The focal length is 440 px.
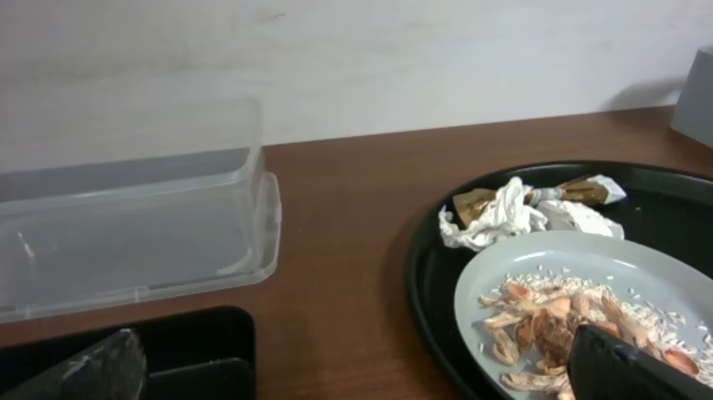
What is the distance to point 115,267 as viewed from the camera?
1.171ft

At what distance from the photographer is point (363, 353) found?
0.989 ft

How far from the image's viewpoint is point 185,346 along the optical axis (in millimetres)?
293

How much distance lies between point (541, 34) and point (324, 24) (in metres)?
0.290

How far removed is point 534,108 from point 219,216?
1.616 feet

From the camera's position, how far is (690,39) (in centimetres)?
60.5

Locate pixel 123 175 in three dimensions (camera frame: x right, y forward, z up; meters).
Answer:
(-0.316, 0.593, 0.033)

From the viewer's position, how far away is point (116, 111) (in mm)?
591

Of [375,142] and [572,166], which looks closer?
[572,166]

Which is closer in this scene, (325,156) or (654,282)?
(654,282)

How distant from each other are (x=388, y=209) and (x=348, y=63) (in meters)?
0.233

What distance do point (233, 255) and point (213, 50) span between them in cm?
31.7

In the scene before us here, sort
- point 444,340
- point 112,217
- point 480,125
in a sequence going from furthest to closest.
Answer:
point 480,125 > point 112,217 > point 444,340

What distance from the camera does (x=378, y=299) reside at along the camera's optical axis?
1.129 ft

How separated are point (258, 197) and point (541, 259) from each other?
0.239 meters

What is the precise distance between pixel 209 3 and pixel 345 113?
22.0 centimetres

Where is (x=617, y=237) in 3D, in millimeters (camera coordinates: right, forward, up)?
(220, 364, -32)

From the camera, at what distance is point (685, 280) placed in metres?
0.310

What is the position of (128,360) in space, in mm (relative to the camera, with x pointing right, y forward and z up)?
(-46, 89, -33)

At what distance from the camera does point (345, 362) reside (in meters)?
0.295

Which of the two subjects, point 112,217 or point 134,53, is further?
point 134,53

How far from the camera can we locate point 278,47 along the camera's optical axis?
1.849 ft

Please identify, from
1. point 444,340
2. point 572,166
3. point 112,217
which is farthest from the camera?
point 572,166
